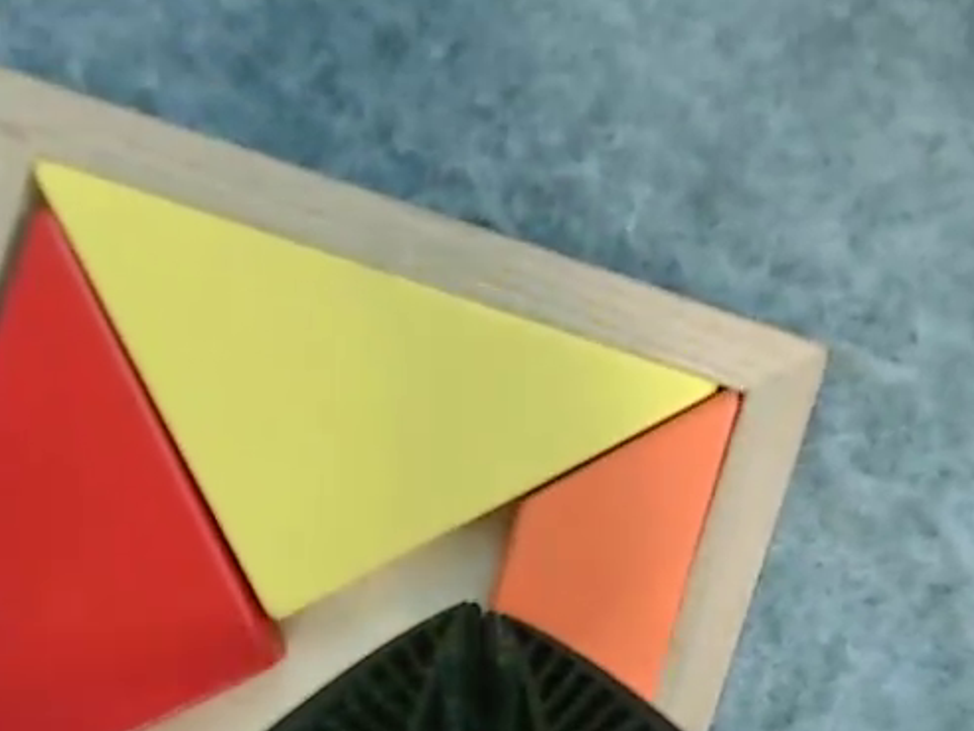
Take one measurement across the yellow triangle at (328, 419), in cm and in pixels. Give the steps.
Real span: about 4.5 cm
Opposite edges: (266, 610), (378, 270)
Span in pixels = sqrt((378 - 266)^2 + (610 - 270)^2) = 358 px
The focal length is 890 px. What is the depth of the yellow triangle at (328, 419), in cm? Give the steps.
Depth = focal length * real span / span in pixels = 890 * 4.5 / 358 = 11.2 cm
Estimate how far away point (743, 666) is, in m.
0.123
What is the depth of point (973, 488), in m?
0.123
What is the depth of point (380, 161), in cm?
11.6
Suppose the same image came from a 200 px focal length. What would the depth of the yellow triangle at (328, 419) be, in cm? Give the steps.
Depth = focal length * real span / span in pixels = 200 * 4.5 / 358 = 2.5 cm
